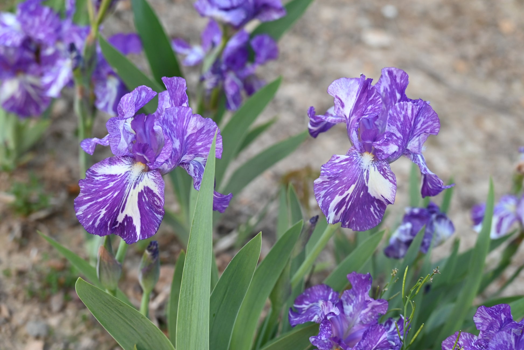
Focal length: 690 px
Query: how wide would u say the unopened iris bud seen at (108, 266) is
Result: 2cm
